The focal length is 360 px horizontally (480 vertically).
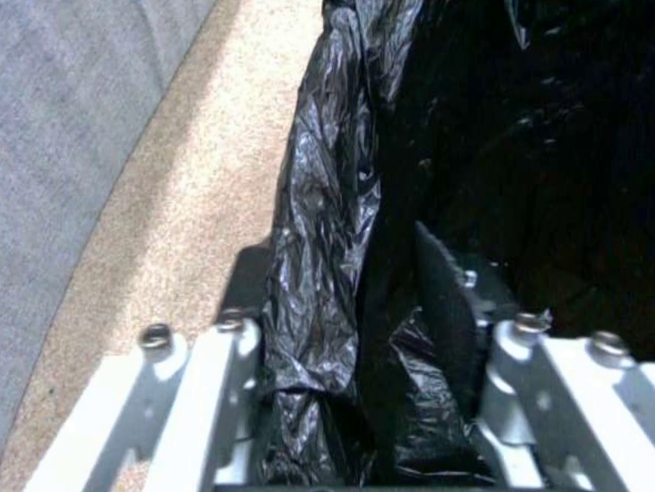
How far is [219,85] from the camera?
1.418 feet

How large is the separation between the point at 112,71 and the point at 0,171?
11.8 centimetres

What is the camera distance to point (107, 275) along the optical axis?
36.5 centimetres

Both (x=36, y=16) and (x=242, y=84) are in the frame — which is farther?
(x=242, y=84)

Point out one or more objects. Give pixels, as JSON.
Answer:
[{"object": "folded black liner", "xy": [325, 227]}]

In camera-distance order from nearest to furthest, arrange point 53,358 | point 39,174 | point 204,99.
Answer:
point 39,174
point 53,358
point 204,99

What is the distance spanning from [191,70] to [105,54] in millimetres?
123

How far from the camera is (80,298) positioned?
0.36 metres

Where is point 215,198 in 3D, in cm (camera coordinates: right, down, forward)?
(-12.1, -3.8, 39.1)

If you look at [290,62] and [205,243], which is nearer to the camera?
[205,243]

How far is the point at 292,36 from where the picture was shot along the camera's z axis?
45.0 cm

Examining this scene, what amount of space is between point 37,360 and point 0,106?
18.6 cm

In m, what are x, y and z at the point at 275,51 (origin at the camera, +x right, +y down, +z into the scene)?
(-0.064, -0.179, 0.444)

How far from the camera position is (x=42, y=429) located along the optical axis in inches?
12.74

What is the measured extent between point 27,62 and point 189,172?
0.525 feet

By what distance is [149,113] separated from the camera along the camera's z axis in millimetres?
406

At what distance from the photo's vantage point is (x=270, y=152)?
404mm

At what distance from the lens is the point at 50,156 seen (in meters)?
0.30
